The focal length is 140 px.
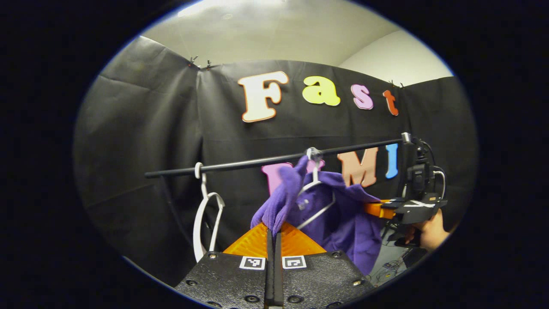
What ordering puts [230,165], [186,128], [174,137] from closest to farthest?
[230,165]
[174,137]
[186,128]

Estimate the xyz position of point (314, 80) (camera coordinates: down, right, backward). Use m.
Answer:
(-0.512, 0.240, -0.663)

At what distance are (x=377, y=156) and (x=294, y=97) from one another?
2.063 ft

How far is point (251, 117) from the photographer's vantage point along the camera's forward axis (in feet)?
2.117

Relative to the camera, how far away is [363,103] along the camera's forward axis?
67.8 cm

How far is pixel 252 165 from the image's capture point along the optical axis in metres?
0.270

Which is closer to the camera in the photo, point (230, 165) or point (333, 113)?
point (230, 165)

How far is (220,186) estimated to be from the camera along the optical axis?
1.985 ft

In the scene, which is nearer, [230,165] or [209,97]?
[230,165]

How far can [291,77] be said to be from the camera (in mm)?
663

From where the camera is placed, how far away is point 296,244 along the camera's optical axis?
3.39 inches

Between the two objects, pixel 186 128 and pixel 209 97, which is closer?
pixel 186 128

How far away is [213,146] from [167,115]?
28.7 cm

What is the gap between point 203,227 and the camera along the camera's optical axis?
53.4 cm

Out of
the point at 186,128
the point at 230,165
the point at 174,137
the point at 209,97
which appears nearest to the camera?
the point at 230,165

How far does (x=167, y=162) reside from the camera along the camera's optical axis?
391 millimetres

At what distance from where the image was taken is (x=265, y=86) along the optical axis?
64.7 centimetres

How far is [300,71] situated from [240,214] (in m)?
0.965

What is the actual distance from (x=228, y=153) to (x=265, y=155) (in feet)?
0.583

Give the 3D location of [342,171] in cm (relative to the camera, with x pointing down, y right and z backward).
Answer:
(8.3, 35.7, -64.1)

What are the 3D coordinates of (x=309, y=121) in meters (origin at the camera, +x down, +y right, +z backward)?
(-0.203, 0.178, -0.653)

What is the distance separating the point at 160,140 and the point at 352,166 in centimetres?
87.4

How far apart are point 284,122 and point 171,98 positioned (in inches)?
21.43
